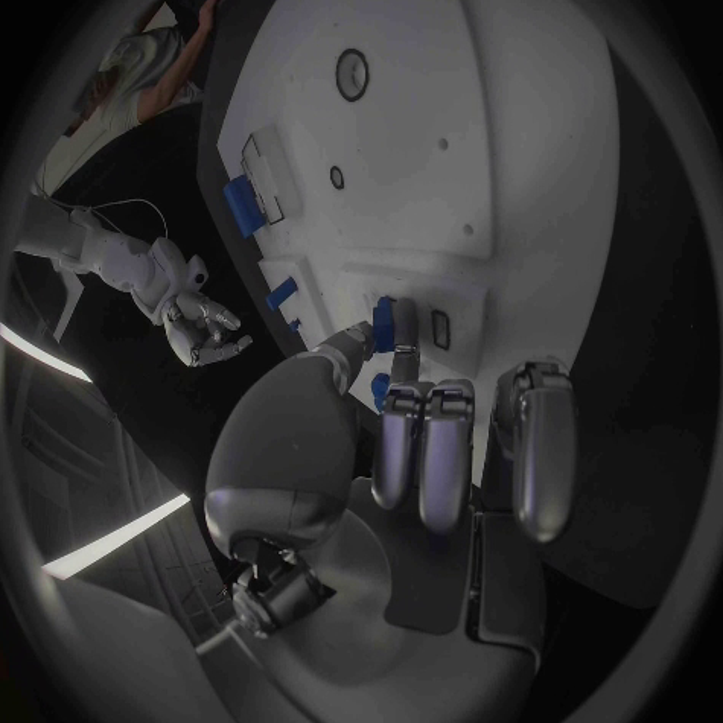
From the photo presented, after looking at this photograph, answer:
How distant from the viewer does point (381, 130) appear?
0.073 meters

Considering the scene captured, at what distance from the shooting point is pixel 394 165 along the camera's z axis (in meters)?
0.080

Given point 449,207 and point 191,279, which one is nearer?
point 449,207

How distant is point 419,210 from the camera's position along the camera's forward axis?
0.285 feet

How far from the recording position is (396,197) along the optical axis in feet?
0.298

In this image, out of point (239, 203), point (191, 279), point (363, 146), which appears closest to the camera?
point (363, 146)

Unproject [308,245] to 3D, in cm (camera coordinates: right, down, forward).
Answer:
(-5.4, -9.3, 19.1)

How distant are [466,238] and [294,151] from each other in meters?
0.141

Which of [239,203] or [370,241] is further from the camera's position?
[239,203]

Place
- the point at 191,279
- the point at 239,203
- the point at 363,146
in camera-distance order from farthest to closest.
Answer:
the point at 191,279 > the point at 239,203 > the point at 363,146

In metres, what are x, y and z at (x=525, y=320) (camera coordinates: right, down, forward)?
(0.083, -0.017, 0.083)

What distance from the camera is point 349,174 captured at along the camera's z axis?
0.101m

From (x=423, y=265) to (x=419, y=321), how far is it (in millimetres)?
30

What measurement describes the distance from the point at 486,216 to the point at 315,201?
13.1cm

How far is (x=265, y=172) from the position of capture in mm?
136

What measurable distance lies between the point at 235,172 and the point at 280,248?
0.119 meters

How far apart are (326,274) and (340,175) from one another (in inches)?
3.86

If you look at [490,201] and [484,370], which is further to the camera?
[484,370]

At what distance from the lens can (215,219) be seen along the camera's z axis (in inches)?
17.68

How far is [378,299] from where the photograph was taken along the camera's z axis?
0.149 m

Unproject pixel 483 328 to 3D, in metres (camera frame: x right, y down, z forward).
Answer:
(0.066, -0.015, 0.100)

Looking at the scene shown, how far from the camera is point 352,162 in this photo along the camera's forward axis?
9.4 centimetres

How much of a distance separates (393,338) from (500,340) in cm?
6.6
